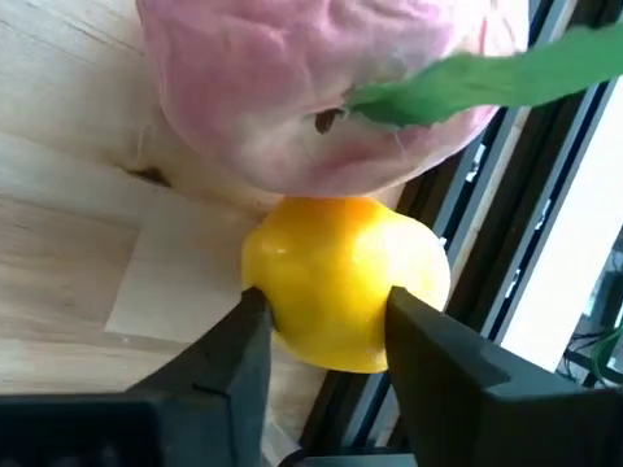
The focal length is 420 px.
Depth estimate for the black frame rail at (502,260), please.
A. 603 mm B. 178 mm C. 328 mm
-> B. 178 mm
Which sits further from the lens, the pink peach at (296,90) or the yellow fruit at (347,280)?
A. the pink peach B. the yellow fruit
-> B. the yellow fruit
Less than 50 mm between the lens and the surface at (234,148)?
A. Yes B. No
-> B. No
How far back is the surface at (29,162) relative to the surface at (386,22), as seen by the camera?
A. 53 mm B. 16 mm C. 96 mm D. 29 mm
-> D. 29 mm
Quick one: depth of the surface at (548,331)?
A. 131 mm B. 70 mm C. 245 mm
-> C. 245 mm
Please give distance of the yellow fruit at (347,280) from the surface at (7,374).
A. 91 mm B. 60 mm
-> A. 91 mm
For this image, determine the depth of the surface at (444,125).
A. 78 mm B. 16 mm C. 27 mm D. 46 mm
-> A. 78 mm
